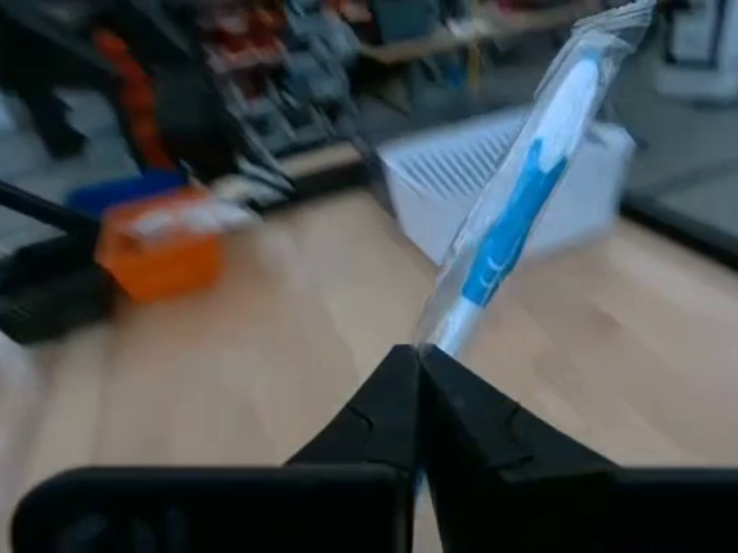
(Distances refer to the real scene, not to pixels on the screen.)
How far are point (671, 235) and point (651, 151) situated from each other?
8.740 feet

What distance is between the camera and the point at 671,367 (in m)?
0.317

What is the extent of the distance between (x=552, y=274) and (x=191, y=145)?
40.8cm

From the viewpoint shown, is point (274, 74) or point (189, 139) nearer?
point (189, 139)

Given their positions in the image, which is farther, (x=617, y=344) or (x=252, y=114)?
(x=252, y=114)

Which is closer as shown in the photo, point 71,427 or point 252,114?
point 71,427

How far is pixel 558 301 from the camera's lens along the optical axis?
0.392m

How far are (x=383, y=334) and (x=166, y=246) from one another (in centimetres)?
22.8

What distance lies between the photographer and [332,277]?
0.479 meters

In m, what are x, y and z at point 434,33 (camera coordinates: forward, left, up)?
(2.124, -0.279, 1.045)

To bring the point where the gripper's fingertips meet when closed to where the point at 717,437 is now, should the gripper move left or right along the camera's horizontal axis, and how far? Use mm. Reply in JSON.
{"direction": "right", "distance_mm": 182}

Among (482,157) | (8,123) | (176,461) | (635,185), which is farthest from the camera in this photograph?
(8,123)

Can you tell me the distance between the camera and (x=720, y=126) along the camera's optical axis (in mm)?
2803

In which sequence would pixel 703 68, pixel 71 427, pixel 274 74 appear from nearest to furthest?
pixel 71 427 < pixel 274 74 < pixel 703 68

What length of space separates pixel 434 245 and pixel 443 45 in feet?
6.337

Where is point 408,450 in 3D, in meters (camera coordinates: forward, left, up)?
(0.062, -0.005, -0.022)

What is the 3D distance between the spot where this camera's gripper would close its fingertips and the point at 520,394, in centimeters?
23.6

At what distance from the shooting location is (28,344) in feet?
1.502

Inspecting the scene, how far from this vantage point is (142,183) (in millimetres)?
2179

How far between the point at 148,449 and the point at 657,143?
123.40 inches

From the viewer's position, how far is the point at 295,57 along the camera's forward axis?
6.617 ft

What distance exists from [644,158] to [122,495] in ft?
10.026

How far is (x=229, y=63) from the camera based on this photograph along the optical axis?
6.514ft

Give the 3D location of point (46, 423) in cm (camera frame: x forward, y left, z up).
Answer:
(36.9, 24.4, -11.1)

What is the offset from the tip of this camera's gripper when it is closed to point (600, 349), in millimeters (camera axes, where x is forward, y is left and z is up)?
(232, -150, -31)

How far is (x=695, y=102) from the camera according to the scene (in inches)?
124.95

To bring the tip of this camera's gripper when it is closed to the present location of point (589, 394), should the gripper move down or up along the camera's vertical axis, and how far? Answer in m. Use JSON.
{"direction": "down", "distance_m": 0.055}
